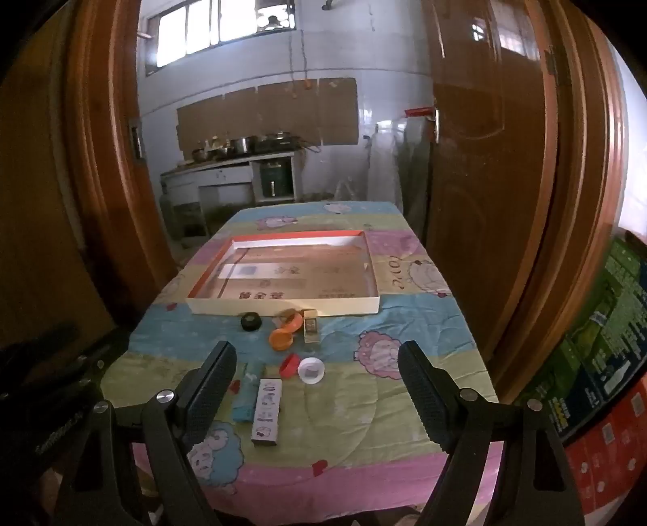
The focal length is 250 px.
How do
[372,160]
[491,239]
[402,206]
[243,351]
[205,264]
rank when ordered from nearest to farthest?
1. [243,351]
2. [205,264]
3. [491,239]
4. [372,160]
5. [402,206]

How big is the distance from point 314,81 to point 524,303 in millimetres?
2250

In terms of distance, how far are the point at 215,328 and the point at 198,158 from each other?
1.968 metres

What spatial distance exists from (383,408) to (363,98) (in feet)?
7.677

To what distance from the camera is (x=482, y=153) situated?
583 mm

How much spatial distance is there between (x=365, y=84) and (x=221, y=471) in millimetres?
2484

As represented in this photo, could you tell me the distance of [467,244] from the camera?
778 mm

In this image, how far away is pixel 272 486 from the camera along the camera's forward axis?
166mm

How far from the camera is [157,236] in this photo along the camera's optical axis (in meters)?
0.426

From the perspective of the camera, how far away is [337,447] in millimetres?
198

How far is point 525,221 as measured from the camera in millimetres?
423

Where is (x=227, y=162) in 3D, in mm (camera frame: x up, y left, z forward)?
(869, 695, 1665)

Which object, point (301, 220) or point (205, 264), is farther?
point (301, 220)

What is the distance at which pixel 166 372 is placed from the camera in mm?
273

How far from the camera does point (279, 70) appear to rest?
165.5cm

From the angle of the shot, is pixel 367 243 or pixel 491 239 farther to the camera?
pixel 491 239

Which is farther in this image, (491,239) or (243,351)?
(491,239)

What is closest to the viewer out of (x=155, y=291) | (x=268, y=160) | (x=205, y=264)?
(x=155, y=291)

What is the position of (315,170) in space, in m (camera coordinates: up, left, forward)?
(0.976, 0.032, 2.159)

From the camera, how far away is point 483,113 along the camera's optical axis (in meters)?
0.511

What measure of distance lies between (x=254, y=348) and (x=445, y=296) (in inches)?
11.98

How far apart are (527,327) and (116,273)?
905 mm

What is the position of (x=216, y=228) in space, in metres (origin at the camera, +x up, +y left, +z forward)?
(0.440, 0.936, 2.120)
